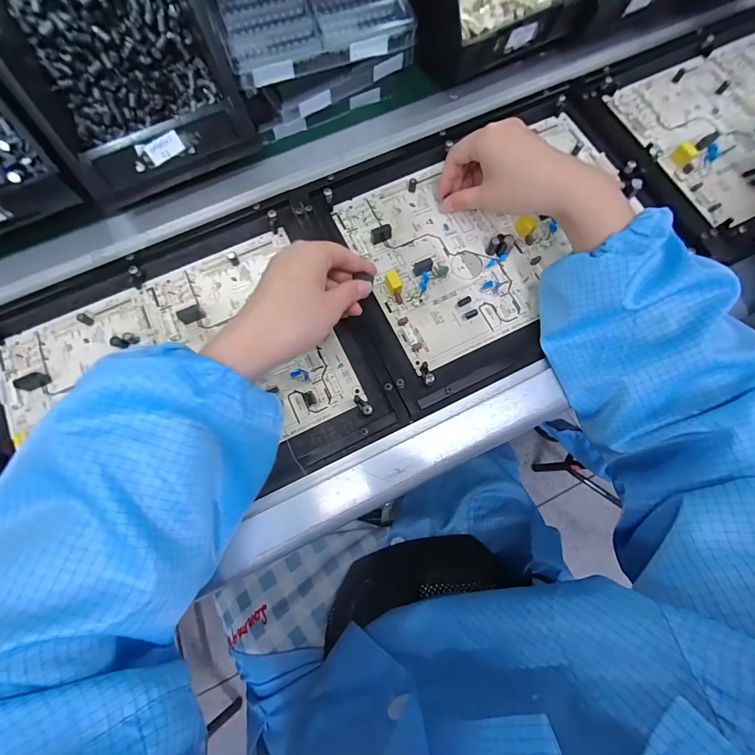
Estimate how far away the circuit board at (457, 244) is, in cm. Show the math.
Opposite edges: (373, 291), (617, 172)
Real span ~ 27.1 cm
Span in the image = sqrt((617 - 373)**2 + (291 - 172)**2) = 271 px
Focal length ~ 370 px
Distance from the camera = focal length * real span / span in the image = 370 * 27.1 / 271 = 37.0 cm
